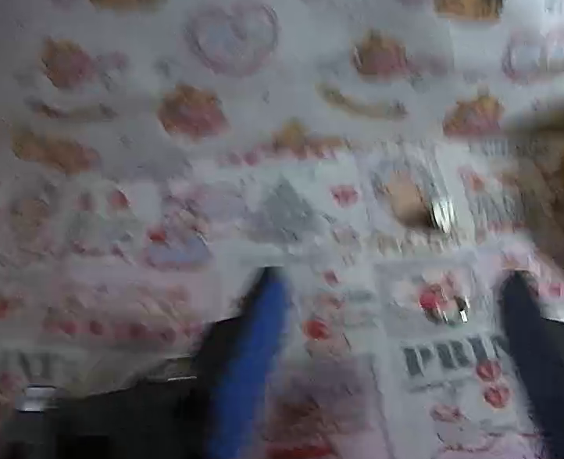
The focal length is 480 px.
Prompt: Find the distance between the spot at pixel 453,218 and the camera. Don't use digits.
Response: one hundred ninety-five millimetres

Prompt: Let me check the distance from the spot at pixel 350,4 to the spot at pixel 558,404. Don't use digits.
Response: one hundred fifty-three millimetres

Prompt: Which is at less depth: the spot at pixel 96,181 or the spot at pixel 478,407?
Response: the spot at pixel 478,407

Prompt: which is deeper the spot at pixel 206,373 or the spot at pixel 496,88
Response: the spot at pixel 496,88

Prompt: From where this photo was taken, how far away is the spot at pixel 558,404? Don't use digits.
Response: seventy-two millimetres

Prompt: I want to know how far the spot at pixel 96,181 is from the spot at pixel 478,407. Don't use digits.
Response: one hundred eighty-eight millimetres

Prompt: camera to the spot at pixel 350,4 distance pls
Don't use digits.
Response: one hundred sixty-six millimetres

